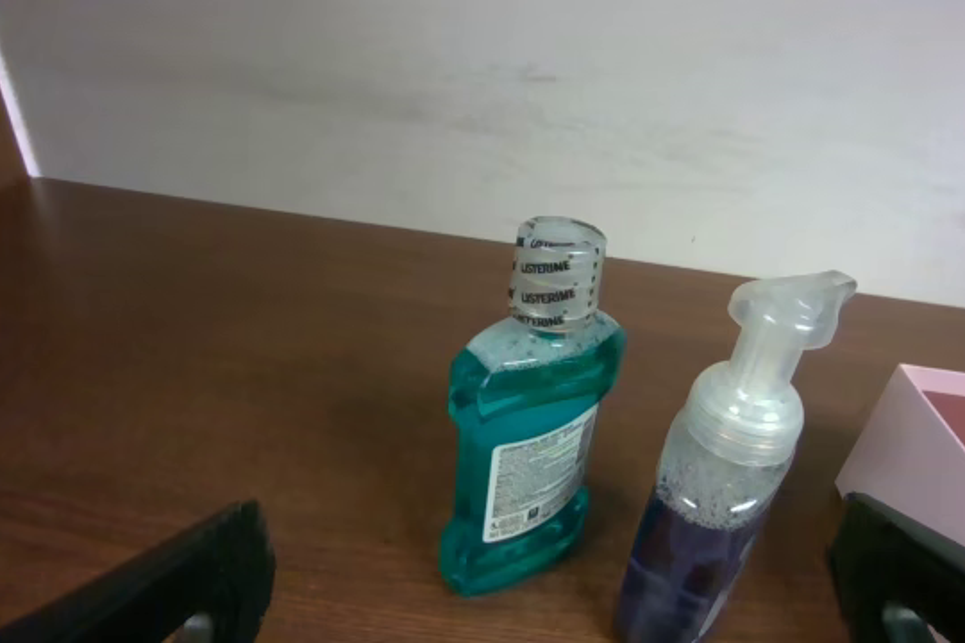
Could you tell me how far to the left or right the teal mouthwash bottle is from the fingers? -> left by 0.9 cm
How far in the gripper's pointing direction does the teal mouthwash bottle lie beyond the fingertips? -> 10.7 cm
